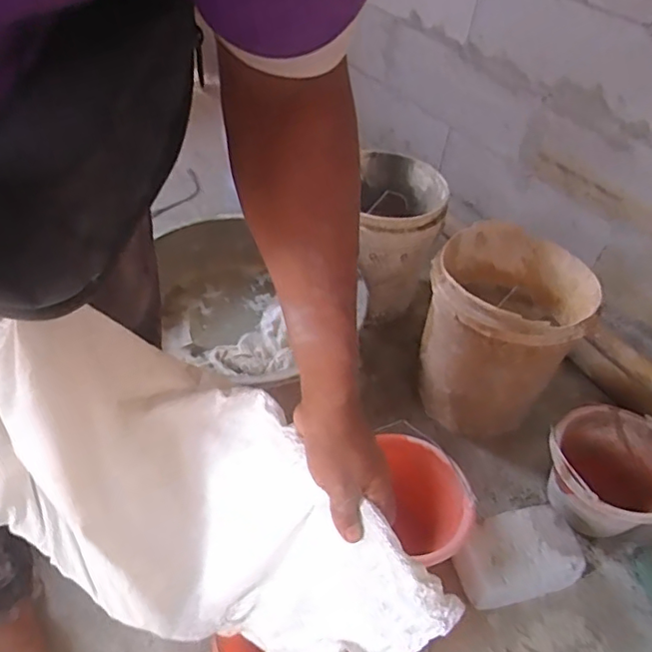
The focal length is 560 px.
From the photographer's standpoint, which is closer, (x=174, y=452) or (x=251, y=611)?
(x=174, y=452)

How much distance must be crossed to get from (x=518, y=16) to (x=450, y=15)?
0.676ft

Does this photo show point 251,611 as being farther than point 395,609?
Yes

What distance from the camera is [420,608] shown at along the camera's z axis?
401mm

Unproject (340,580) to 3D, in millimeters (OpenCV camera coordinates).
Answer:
(13, 225, 476)

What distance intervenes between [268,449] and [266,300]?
2.597 feet

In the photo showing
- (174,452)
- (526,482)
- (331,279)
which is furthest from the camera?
(526,482)

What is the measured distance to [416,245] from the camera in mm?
1204

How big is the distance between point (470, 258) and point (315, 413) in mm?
818

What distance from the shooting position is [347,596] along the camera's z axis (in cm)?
47.4

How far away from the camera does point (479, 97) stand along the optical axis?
5.098 feet

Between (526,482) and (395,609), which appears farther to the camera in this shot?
(526,482)

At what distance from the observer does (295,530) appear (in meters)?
0.499

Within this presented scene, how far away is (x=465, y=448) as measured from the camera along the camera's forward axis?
1123 millimetres

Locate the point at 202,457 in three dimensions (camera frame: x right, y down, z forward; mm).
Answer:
(-118, 126, 518)

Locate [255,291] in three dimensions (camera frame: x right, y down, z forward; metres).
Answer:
(-0.165, -0.076, 1.295)

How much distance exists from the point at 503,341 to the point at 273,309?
1.659ft

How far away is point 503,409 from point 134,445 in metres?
0.805

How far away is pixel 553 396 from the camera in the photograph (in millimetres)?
1196

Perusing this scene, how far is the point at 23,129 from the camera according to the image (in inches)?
10.62

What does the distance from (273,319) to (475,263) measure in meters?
0.445

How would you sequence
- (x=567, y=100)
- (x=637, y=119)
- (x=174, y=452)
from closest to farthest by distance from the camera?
1. (x=174, y=452)
2. (x=637, y=119)
3. (x=567, y=100)

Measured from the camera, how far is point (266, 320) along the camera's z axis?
4.009ft
